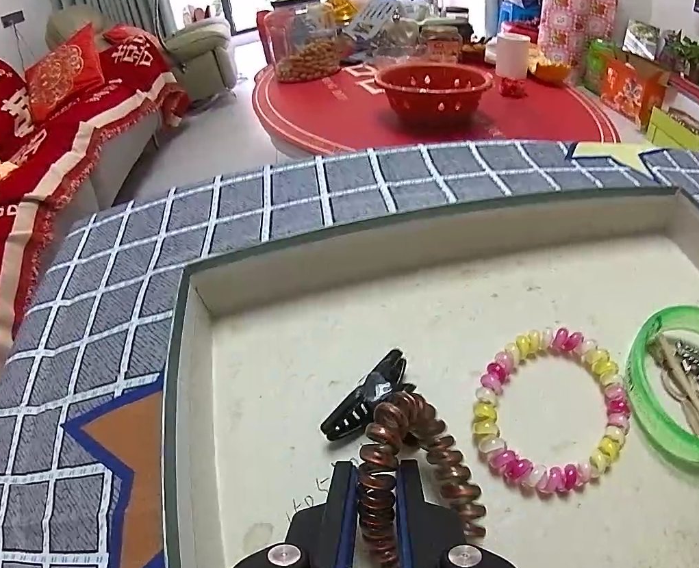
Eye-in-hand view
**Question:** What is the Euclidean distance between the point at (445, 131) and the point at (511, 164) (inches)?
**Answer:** I get 13.7 in.

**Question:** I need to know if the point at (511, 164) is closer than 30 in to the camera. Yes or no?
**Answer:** Yes

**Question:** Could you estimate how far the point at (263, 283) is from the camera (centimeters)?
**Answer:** Close to 19.9 cm.

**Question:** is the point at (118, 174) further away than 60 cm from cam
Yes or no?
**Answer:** Yes

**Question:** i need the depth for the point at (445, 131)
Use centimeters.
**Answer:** Maybe 60.9 cm.

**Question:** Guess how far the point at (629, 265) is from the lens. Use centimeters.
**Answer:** Close to 20.0 cm.

